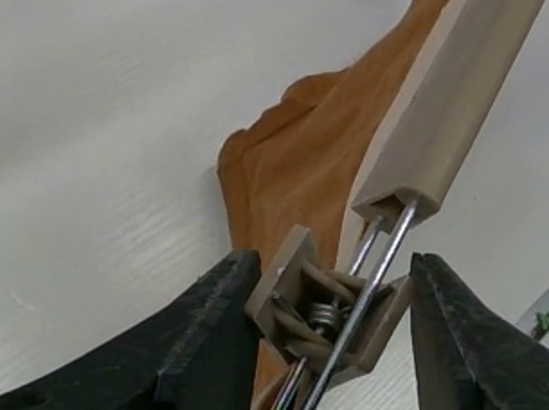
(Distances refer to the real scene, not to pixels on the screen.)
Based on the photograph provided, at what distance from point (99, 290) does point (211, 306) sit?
28.3cm

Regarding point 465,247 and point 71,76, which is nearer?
point 71,76

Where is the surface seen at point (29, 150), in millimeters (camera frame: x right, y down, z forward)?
(-129, -30, 392)

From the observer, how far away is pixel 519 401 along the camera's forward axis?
0.07 metres

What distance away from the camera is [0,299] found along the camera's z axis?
36.8 cm

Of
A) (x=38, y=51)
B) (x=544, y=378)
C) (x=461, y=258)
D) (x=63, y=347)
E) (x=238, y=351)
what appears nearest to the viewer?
(x=544, y=378)

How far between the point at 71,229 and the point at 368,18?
237mm

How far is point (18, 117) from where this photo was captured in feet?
1.30

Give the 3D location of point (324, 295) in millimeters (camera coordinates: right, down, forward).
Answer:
(10, 18, 141)

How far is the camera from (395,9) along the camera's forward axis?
48.2 cm

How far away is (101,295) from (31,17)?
164mm

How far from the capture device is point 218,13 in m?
0.45

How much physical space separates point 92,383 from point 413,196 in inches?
3.05

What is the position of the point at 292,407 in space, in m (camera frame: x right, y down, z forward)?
(0.004, 0.039, 0.138)

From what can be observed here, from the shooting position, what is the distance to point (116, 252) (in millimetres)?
389

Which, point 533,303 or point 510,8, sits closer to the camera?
point 510,8

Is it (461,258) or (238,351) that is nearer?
(238,351)

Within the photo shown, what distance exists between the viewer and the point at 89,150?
0.40m

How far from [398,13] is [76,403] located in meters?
0.45

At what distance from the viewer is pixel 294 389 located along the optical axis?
13.6 cm

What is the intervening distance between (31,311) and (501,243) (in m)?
0.28

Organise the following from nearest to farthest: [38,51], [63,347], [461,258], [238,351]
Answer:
[238,351] < [63,347] < [38,51] < [461,258]

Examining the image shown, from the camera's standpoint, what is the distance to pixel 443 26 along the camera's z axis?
0.18m
